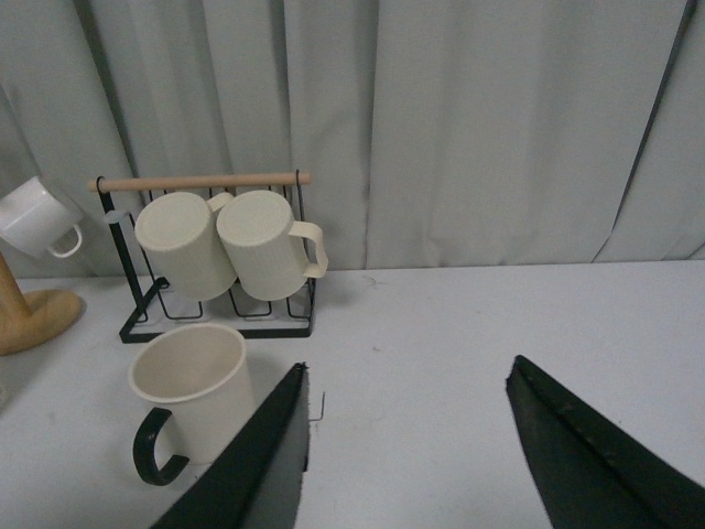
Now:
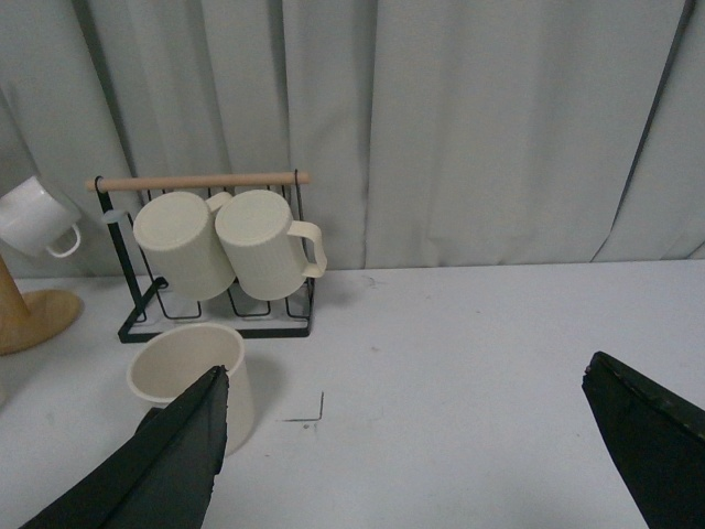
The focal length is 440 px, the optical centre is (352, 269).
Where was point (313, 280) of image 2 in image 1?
[314, 280]
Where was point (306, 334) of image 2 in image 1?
[307, 334]
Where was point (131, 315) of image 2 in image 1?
[132, 316]
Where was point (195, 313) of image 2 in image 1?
[196, 313]
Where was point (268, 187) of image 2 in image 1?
[269, 188]
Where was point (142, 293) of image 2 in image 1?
[143, 293]
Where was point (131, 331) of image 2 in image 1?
[132, 331]
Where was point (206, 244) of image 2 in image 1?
[207, 244]
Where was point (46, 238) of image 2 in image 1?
[48, 238]
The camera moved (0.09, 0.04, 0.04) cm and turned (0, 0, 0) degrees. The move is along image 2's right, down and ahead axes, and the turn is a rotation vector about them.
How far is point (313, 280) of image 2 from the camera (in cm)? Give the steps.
In image 1: (314, 280)
Lens distortion: small
Corrected for the turn = (314, 280) rotated by (0, 0, 0) degrees = (314, 280)
Disparity in x = 314 − 313 = 1 px, too small to triangulate
Depth ≈ 61.2 cm
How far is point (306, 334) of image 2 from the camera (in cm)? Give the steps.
In image 1: (307, 334)
Lens distortion: small
Corrected for the turn = (307, 334) rotated by (0, 0, 0) degrees = (307, 334)
Disparity in x = 307 − 306 = 1 px, too small to triangulate
Depth ≈ 51.8 cm
